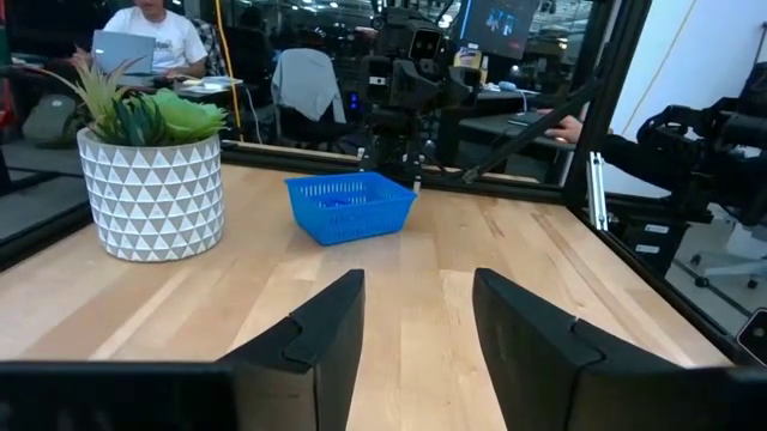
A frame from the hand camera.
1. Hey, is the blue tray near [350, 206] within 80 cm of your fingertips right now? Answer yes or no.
yes
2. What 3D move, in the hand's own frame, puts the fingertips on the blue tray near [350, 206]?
left: 5.7 cm, down: 9.6 cm and forward: 36.7 cm
